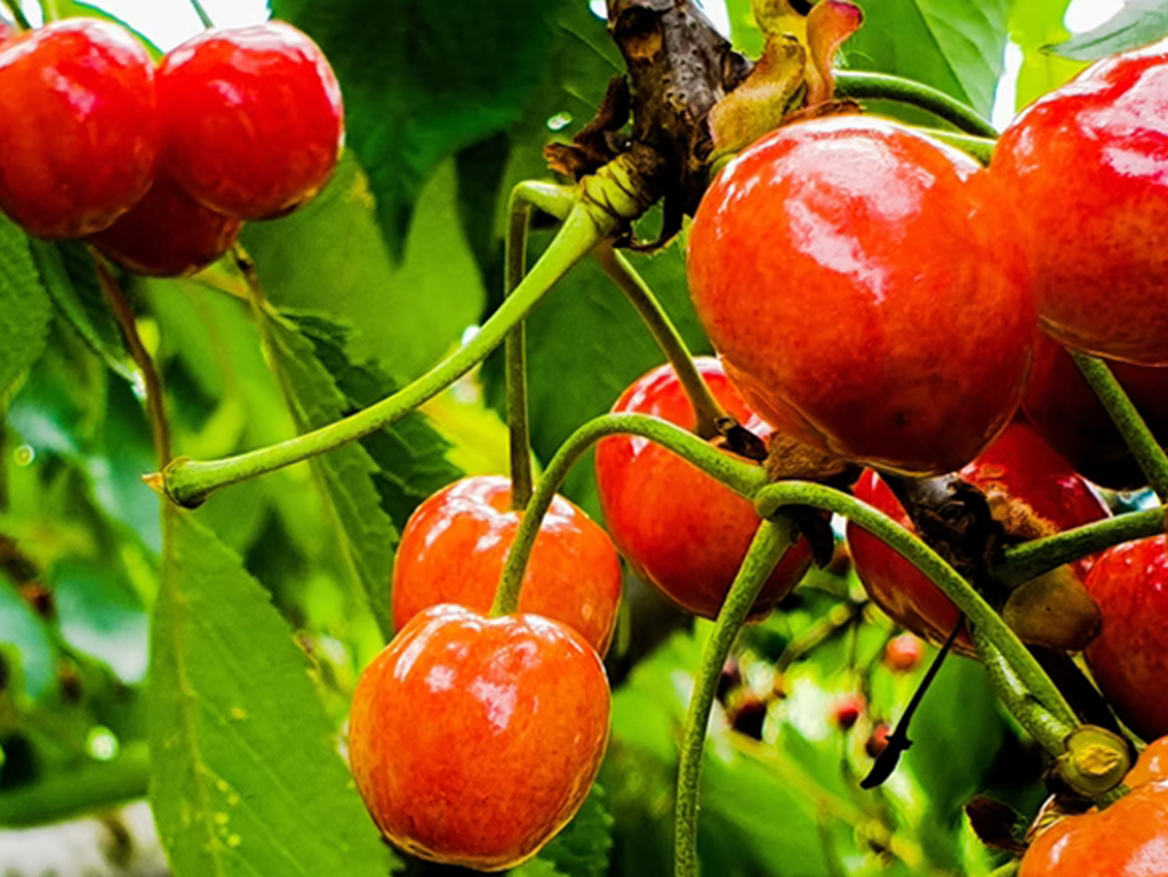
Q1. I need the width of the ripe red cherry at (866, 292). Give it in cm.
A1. 2.0 centimetres, roughly.

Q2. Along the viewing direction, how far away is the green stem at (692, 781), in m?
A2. 0.215 metres, roughly.

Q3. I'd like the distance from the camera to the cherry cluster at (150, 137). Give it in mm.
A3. Depth: 273 millimetres.

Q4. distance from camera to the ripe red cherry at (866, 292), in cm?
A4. Estimated at 17.5 centimetres.

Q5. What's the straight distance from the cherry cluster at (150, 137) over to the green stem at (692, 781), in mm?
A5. roughly 96 millimetres

